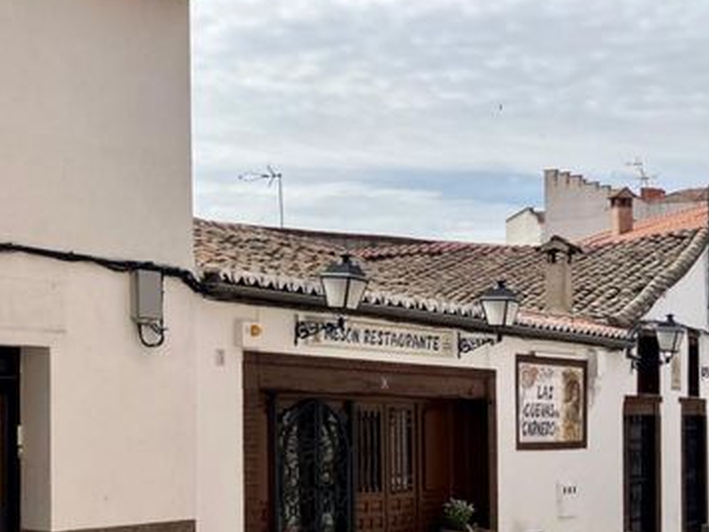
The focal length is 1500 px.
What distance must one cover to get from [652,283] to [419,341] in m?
9.56

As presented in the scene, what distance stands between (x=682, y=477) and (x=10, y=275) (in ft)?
56.6

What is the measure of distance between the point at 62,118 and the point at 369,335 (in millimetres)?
5364

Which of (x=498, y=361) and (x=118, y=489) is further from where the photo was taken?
(x=498, y=361)

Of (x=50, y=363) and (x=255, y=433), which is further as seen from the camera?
(x=255, y=433)

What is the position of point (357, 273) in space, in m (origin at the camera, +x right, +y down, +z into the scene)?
(0.02, 0.08, 14.70)

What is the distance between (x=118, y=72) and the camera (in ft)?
43.4

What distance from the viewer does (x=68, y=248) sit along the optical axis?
12.5 metres

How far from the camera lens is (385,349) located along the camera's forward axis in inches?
673

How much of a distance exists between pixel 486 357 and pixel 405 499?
7.59 ft

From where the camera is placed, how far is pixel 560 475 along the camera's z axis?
21.3m

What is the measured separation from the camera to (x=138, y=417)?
1326 cm

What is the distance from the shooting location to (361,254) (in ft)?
99.9

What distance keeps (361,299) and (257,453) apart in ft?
6.16

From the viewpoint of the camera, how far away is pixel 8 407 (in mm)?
12337

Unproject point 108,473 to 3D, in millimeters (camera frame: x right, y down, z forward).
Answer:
(-2121, 1788, 12853)

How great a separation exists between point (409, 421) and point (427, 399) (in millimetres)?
447

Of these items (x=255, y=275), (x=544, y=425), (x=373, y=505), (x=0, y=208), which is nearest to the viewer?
(x=0, y=208)

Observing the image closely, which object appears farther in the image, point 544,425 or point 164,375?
point 544,425

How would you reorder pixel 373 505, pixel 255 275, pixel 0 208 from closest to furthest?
pixel 0 208 < pixel 255 275 < pixel 373 505

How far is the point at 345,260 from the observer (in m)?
14.8

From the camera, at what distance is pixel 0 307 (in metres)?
11.7

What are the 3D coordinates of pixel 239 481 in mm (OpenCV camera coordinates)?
(-1111, 2078, 14521)
